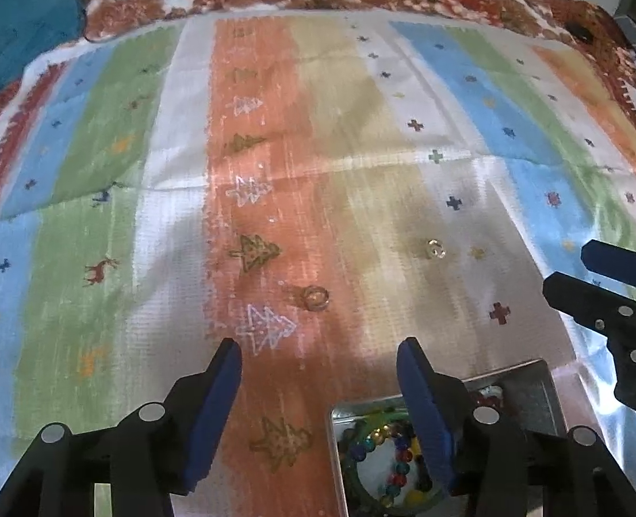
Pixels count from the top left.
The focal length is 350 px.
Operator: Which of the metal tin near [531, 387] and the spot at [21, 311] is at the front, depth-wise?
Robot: the metal tin near [531, 387]
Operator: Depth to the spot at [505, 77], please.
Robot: 18.8in
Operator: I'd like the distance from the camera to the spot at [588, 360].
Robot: 9.2in
